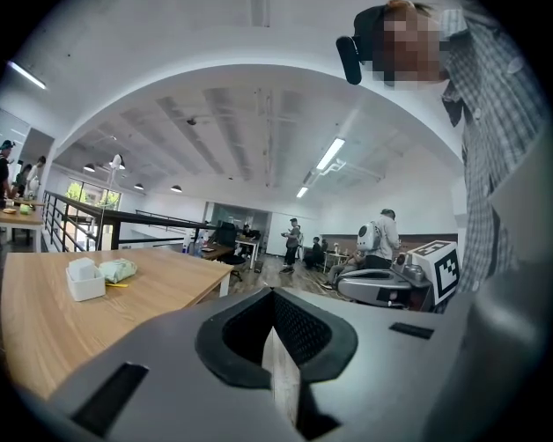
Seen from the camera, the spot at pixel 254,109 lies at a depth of 228.7 cm.
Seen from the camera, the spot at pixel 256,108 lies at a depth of 206.4 cm.
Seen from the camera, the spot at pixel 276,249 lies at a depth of 567.4 cm.
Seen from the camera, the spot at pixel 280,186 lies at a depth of 584.6 cm.
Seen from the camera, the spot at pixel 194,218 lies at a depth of 528.1 cm.
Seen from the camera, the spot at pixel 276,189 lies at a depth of 582.6 cm.
